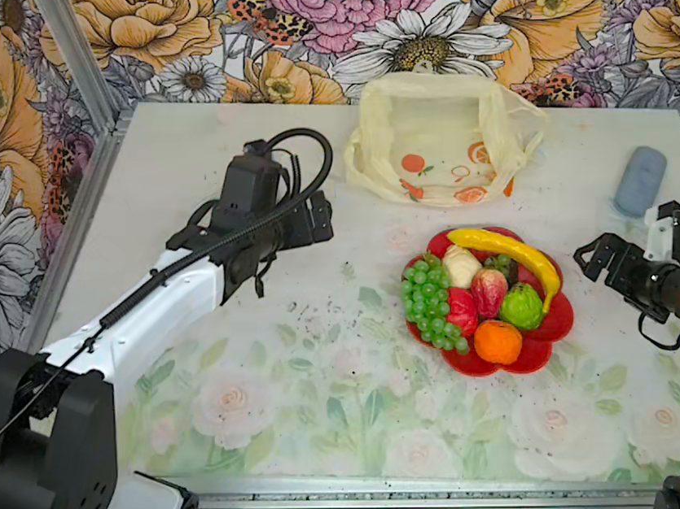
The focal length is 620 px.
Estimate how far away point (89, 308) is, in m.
0.972
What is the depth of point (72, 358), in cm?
46.1
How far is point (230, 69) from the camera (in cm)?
120.0
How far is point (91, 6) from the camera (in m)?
1.084
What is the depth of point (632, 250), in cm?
80.0
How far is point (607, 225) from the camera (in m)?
1.070
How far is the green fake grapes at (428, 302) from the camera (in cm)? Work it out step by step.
True size ~ 13.6 cm
Endpoints: (416, 257), (441, 347)
Apparent size = sqrt((441 - 416)**2 + (347 - 257)**2) = 93 px
Distance from the camera = focal length * true size / apparent size = 620 * 13.6 / 93 = 90.7 cm
